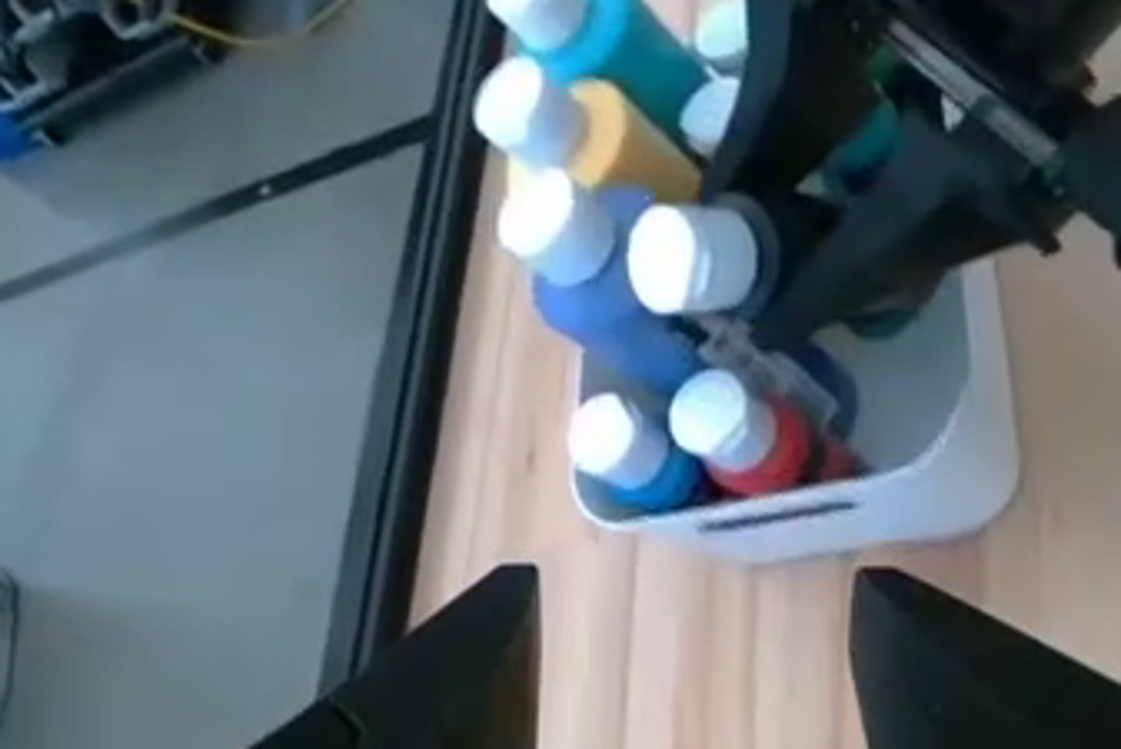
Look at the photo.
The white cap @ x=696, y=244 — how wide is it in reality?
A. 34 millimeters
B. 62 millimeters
A. 34 millimeters

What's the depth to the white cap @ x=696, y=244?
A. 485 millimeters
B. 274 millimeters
B. 274 millimeters

